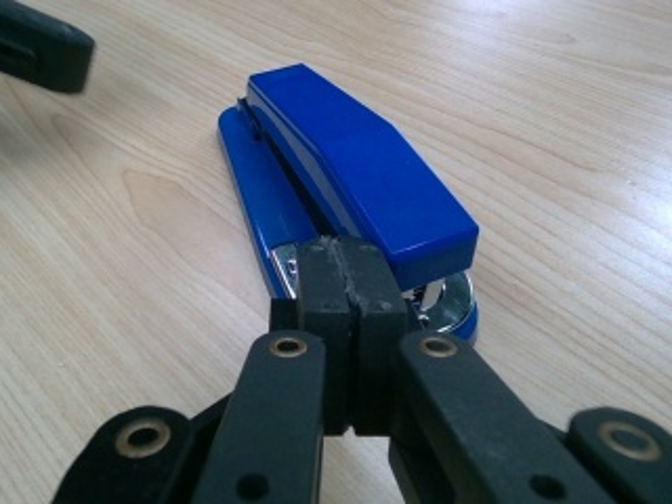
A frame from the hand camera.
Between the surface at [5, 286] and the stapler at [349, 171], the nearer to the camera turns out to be the stapler at [349, 171].
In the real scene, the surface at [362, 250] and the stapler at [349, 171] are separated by 19 millimeters, point to point.
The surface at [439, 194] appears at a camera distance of 92 millimeters.
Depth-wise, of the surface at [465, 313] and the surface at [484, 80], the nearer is the surface at [465, 313].
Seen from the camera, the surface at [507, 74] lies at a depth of 236 millimeters.
